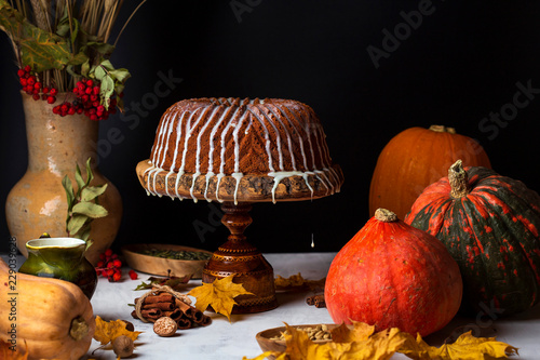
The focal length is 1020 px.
Report the depth value at the wooden cake stand.
[1] 3.05 metres
[2] 1.47 metres
2
So how far away from us is the wooden bowl located at (162, 262) in this picture?
[1] 0.62 metres
[2] 0.38 metres
[3] 0.99 metres
[4] 1.60 metres
4
Tell me the distance between the green leaf sprig located at (82, 203) and the ceramic vase located at (49, 173).
[1] 0.13 metres
[2] 0.22 metres
1
Let me know the depth of the green leaf sprig located at (82, 203).
[1] 0.49 metres
[2] 0.85 metres
[3] 1.49 metres
3
Is the bundt cake farther from the camera than the ceramic vase located at (49, 173), or is it the other way around?
[1] the ceramic vase
[2] the bundt cake
1
what is distance of the orange pumpkin located at (418, 164) to the camera
[1] 0.36 metres
[2] 3.47 metres
[3] 0.77 metres
[4] 1.63 metres
4
I want to know how far the orange pumpkin located at (418, 164) is from the wooden cake stand located at (238, 221).
[1] 0.34 metres
[2] 0.17 metres
1
